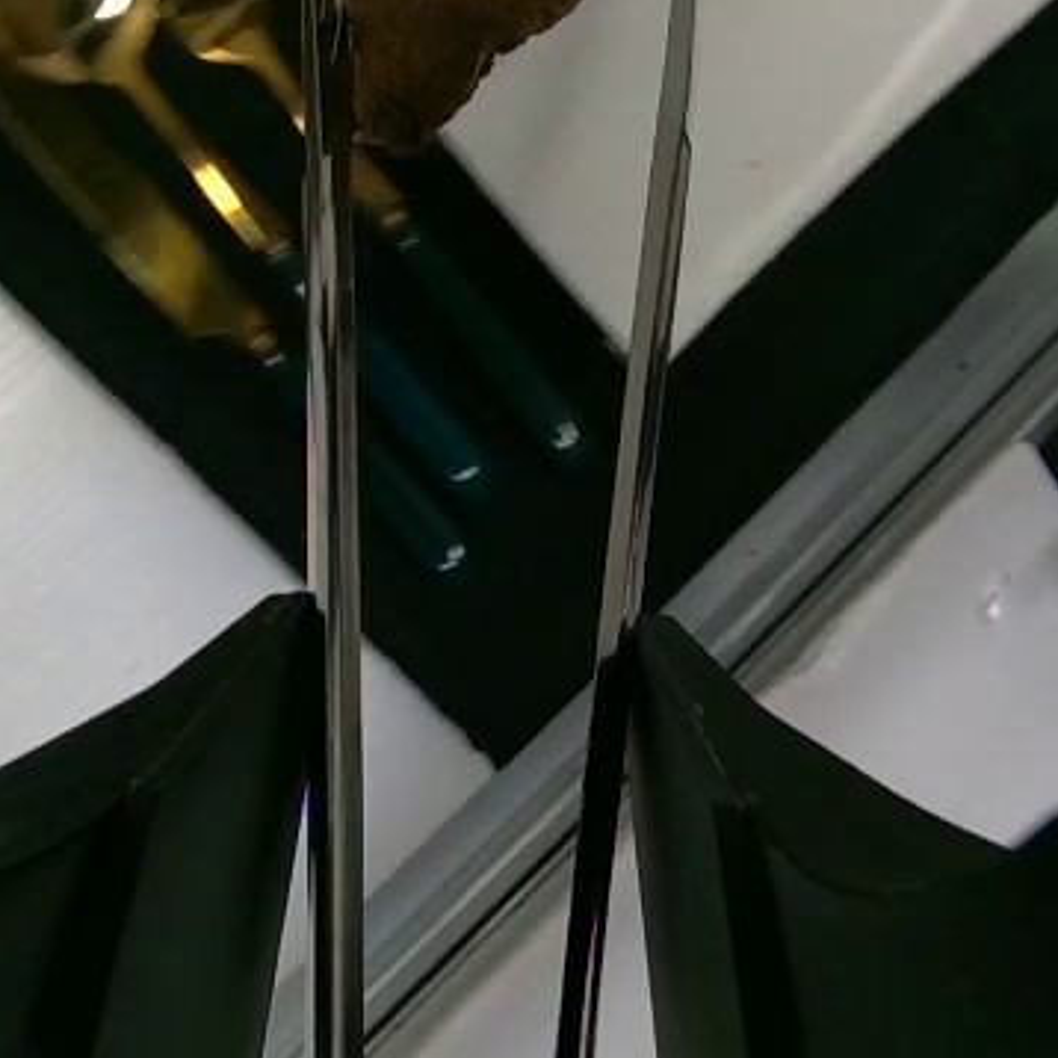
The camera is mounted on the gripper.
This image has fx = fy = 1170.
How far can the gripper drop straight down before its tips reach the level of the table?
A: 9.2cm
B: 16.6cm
B

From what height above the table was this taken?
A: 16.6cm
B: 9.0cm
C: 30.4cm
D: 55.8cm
C

